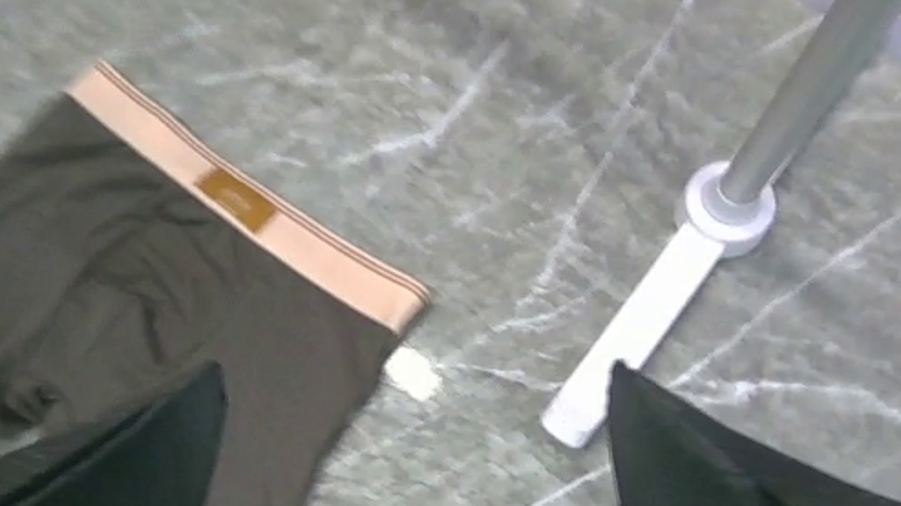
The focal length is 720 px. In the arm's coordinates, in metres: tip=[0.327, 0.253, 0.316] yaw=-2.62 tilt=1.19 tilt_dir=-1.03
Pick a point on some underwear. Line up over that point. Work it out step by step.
Underwear: at (112, 260)
Where the gripper would land: (453, 477)
Error right in the picture ~ -0.230 m
Error up in the picture ~ 0.140 m
Picture right, in the arm's axes = (cos(yaw), sin(yaw)) = (cos(-2.62), sin(-2.62)) = (-0.867, -0.498)
Picture up, in the arm's axes = (-sin(yaw), cos(yaw)) = (0.498, -0.867)
Move = error right * picture right + error up * picture up = -0.230 * (-0.867, -0.498) + 0.140 * (0.498, -0.867) = (0.269, -0.007) m
New position = tip + move = (0.327, 0.253) + (0.269, -0.007) = (0.596, 0.246) m
Distance to move = sqrt(0.269**2 + (-0.007)**2) = 0.269 m
Lined up before moving (within 0.02 m)? 0.269 >= 0.02, so no
